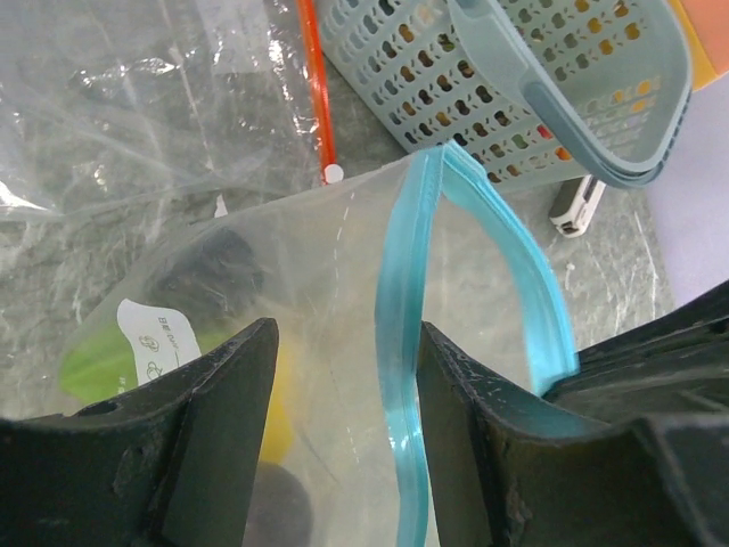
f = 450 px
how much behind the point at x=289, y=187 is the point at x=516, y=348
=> The point at x=516, y=348 is farther by 110 millimeters.
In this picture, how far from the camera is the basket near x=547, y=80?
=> The depth is 270 millimeters.
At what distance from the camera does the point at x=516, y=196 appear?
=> Maybe 499 millimeters.
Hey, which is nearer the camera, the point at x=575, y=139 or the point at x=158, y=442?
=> Pretty sure it's the point at x=158, y=442.
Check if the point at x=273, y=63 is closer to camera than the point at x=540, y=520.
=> no
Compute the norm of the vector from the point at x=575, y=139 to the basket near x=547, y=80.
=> The distance is about 42 millimeters.
